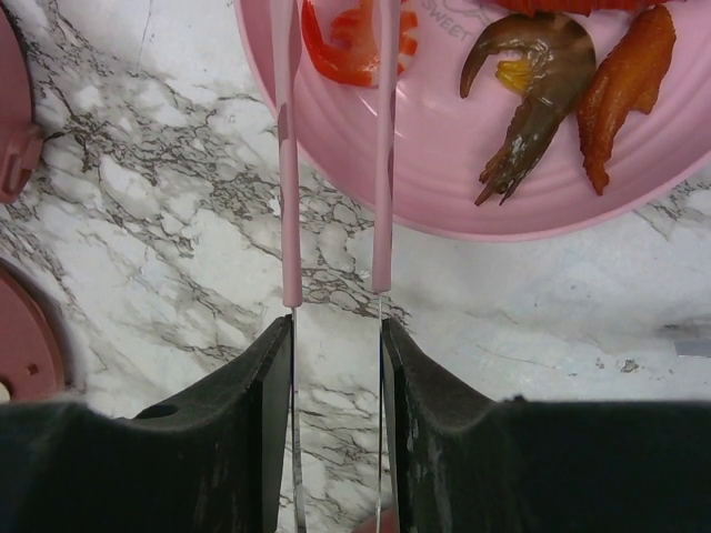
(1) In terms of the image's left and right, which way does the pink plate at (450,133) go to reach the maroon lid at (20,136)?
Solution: left
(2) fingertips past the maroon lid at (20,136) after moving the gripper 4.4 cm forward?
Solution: no
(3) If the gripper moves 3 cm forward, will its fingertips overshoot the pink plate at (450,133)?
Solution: no
